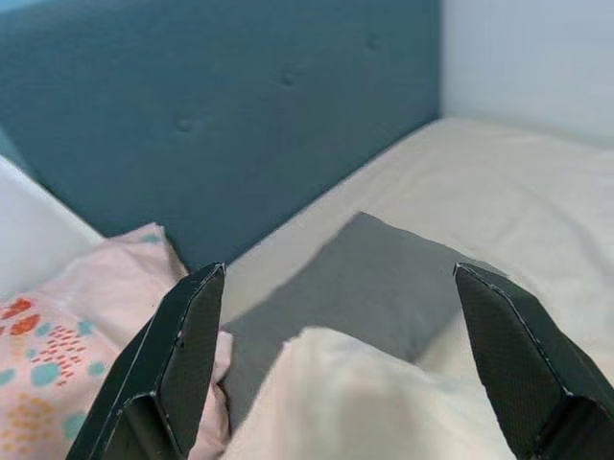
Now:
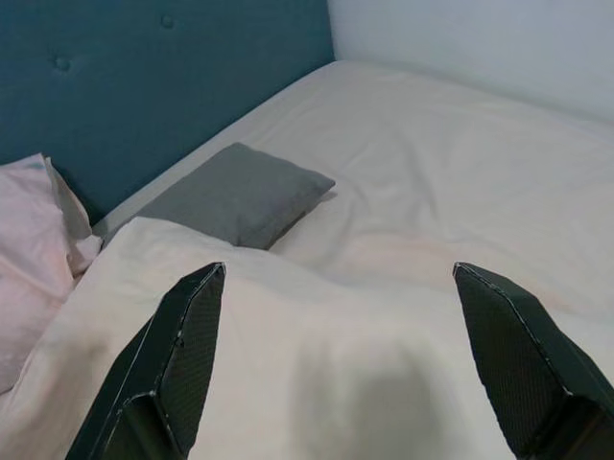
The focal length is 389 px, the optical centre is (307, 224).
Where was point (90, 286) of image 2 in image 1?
[270, 432]
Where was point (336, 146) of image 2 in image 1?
[474, 218]
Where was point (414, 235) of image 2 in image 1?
out of view
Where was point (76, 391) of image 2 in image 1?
out of view
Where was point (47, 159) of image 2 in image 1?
[161, 228]
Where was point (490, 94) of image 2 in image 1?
out of view
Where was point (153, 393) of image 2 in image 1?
on the gripper
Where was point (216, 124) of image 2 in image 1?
[323, 184]
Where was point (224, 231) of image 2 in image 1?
[394, 337]
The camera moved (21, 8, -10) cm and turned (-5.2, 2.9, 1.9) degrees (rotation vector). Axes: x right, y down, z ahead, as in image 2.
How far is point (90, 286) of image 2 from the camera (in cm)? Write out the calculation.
In image 1: (270, 432)
Lens distortion: small
With the camera's turn undone = (270, 432) rotated by (5.2, -2.9, -1.9) degrees = (258, 391)
Disparity in x = 258 − 90 = 168 px
Pixels from centre = 258 − 307 = -49 px
Depth = (focal length × move right − pixels from centre × move ahead) / disparity = (389 × 21 − (-49) × (-10)) / 168 = (8169 − 490) / 168 = 7679 / 168 = 45.7 cm
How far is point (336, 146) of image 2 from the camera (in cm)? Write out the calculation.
In image 1: (474, 218)
Lens distortion: small
With the camera's turn undone = (474, 218) rotated by (5.2, -2.9, -1.9) degrees = (451, 178)
Disparity in x = 451 − 336 = 115 px
Pixels from centre = 451 − 307 = 144 px
Depth = (focal length × move right − pixels from centre × move ahead) / disparity = (389 × 21 − 144 × (-10)) / 115 = (8169 − (-1440)) / 115 = 9609 / 115 = 83.6 cm
